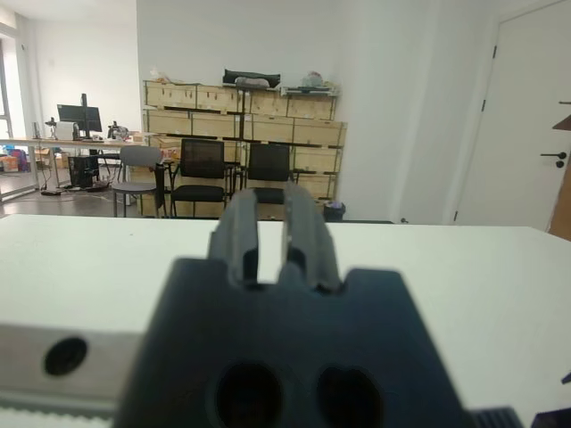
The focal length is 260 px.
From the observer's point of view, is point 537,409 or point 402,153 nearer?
point 537,409

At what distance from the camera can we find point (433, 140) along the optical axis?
8.379 feet

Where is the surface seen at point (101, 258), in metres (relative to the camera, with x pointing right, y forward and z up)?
(-0.268, 0.418, -0.068)

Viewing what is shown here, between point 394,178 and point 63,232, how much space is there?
9.487ft

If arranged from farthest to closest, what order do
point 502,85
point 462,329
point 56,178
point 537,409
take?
point 56,178, point 502,85, point 462,329, point 537,409

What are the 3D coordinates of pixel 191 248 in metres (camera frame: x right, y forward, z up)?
(-0.142, 0.478, -0.060)

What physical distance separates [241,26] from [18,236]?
3046mm

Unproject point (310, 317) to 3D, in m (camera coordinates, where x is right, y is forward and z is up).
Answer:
(0.008, 0.054, -0.021)

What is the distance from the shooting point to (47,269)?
37.2 cm

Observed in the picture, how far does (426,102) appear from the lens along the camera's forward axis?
248.4 centimetres

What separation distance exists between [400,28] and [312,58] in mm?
878

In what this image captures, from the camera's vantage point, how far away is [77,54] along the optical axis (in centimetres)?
400.4

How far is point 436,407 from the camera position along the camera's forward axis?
0.042 m

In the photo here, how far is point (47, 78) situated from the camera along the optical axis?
4.075 metres

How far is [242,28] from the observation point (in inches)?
108.16

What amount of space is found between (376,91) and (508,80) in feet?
3.329

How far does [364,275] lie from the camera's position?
6.4 cm

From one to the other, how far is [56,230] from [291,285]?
621mm

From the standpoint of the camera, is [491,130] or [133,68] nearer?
[491,130]

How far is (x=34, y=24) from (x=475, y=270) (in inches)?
238.11

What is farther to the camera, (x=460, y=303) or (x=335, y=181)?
(x=335, y=181)

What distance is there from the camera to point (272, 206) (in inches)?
107.12

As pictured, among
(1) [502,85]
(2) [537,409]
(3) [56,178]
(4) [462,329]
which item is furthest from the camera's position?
(3) [56,178]
